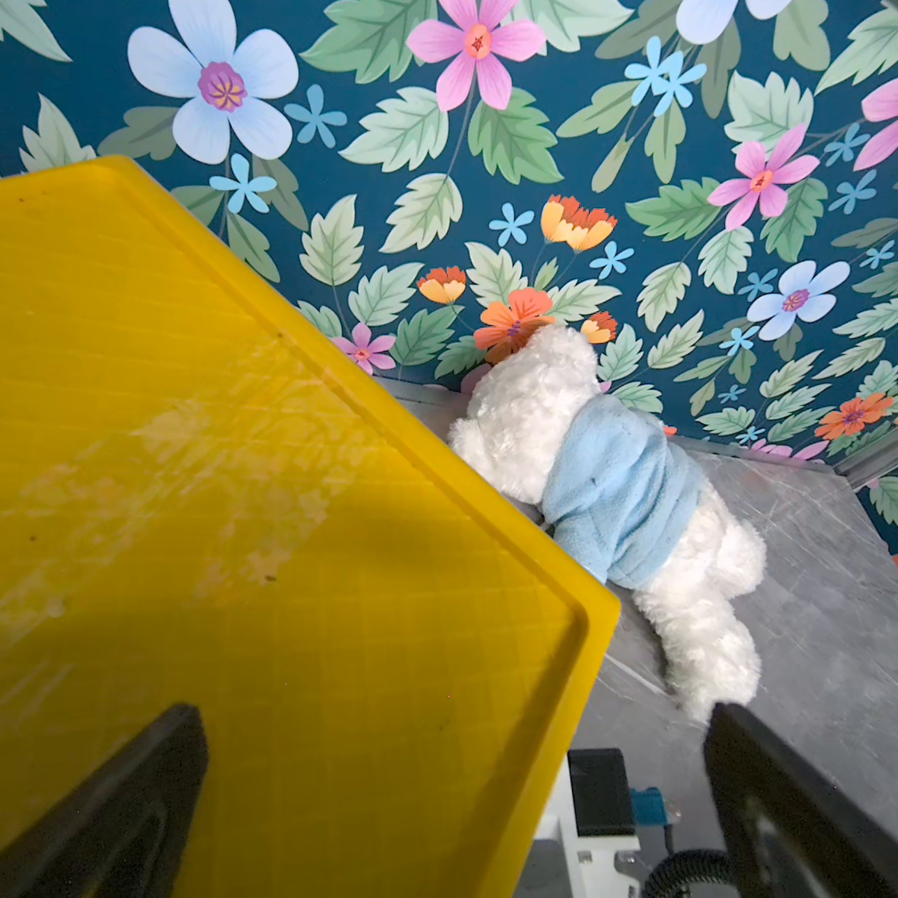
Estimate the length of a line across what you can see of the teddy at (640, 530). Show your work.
Actual span ~ 28.8 cm
Edge pixels: (495, 366), (759, 664)
Apparent span = sqrt((759 - 495)**2 + (664 - 366)**2) = 398 px
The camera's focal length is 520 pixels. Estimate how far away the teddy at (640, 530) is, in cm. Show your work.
Depth = focal length * actual span / apparent span = 520 * 28.8 / 398 = 37.6 cm
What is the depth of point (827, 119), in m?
0.36
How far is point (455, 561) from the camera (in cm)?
12.6
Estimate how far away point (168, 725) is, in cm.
8.4
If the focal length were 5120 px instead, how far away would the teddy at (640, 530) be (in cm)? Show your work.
Depth = focal length * actual span / apparent span = 5120 * 28.8 / 398 = 370.5 cm
